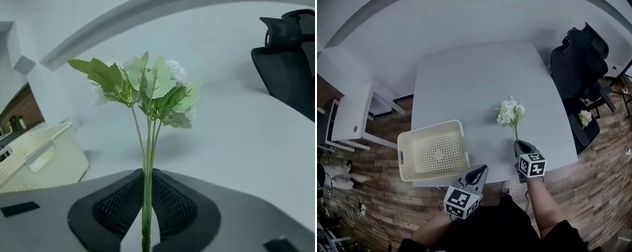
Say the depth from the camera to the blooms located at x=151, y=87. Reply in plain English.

Somewhere near 12.7 cm.

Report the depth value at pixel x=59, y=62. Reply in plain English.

It's 98.9 cm away.

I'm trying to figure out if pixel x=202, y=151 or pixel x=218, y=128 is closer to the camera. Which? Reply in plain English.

Pixel x=202, y=151.

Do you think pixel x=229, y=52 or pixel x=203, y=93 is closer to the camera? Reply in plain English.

Pixel x=203, y=93 is closer.

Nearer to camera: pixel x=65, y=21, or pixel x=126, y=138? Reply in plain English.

The closer one is pixel x=126, y=138.

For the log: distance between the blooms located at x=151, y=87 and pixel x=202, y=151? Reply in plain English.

It's about 22.2 cm.

